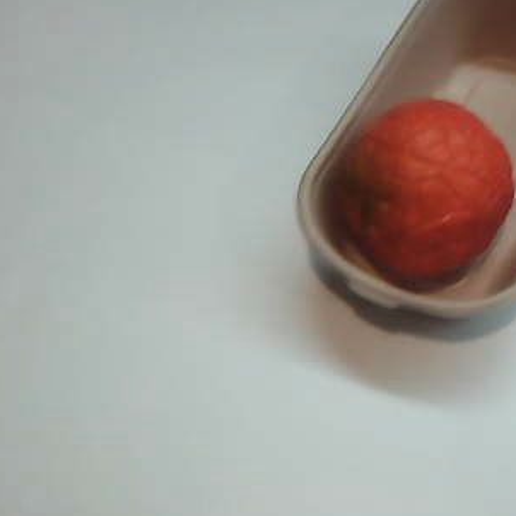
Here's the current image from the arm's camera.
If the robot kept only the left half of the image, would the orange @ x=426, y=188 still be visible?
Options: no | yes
no
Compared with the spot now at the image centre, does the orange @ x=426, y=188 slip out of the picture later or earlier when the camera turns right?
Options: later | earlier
later
